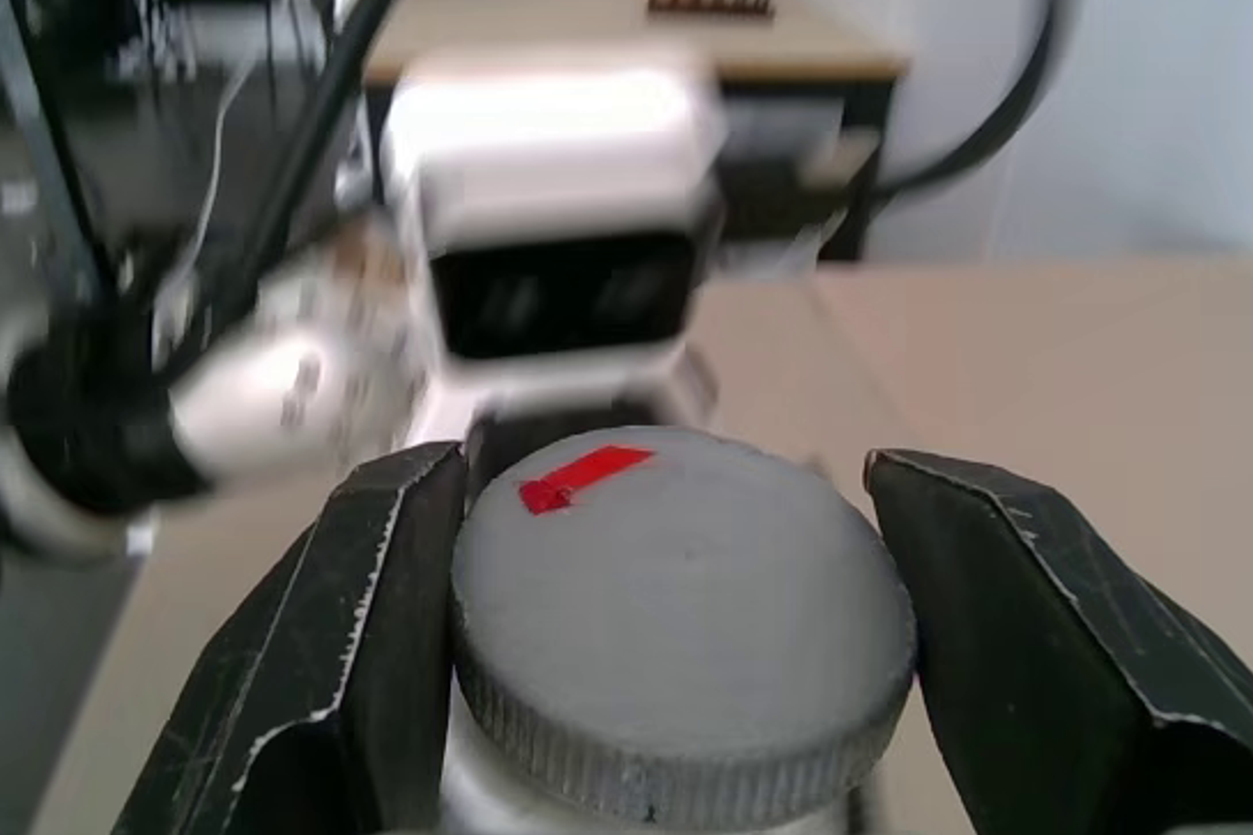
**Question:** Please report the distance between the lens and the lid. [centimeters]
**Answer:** Looks like 8.8cm.

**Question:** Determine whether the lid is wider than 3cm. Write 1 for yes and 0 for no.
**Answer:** 1

